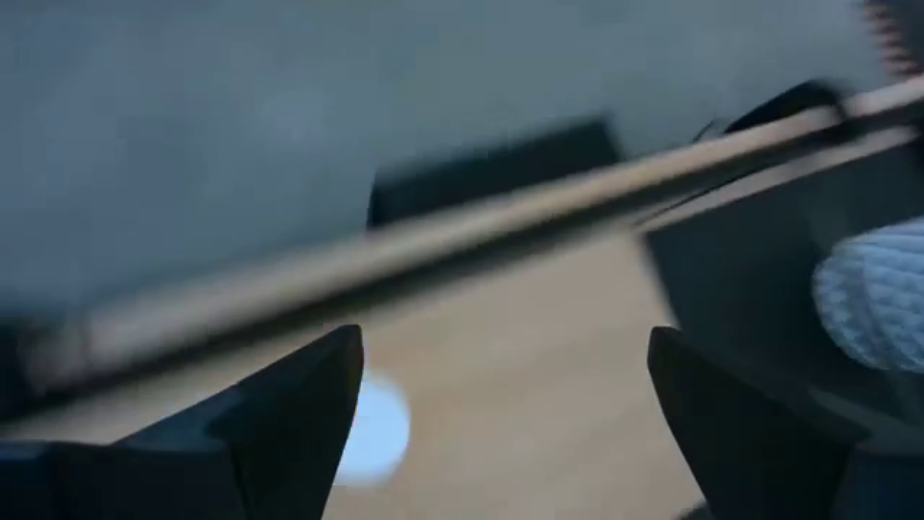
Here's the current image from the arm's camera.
Is 180 mm more than the distance from the fingertips to the white cap at (373,428)?
yep

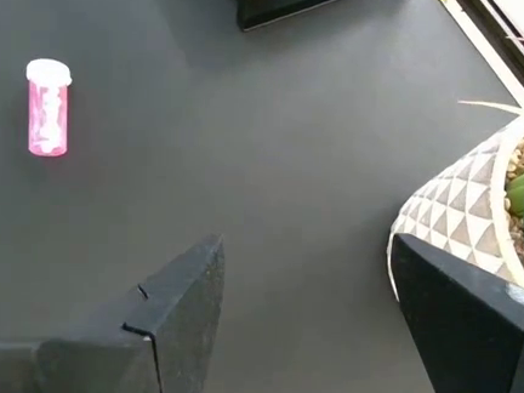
Is 130 mm more than the distance from the fingertips to the pink bottle?
nope

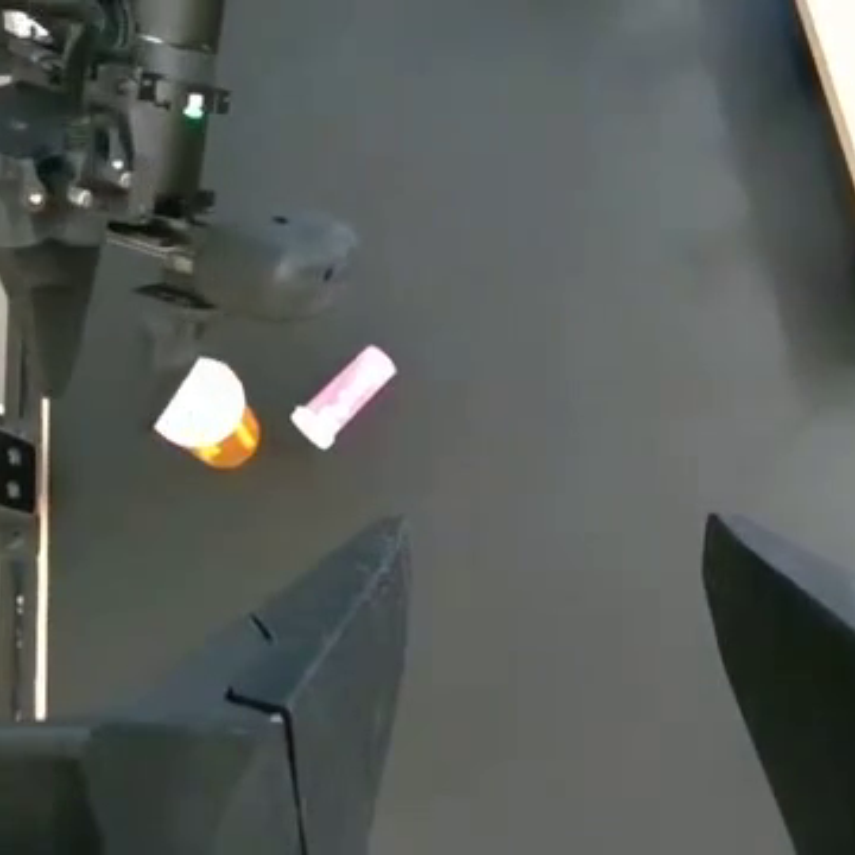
Is 600 mm more than the distance from the fingertips to the pink bottle at (345,390)?
yep

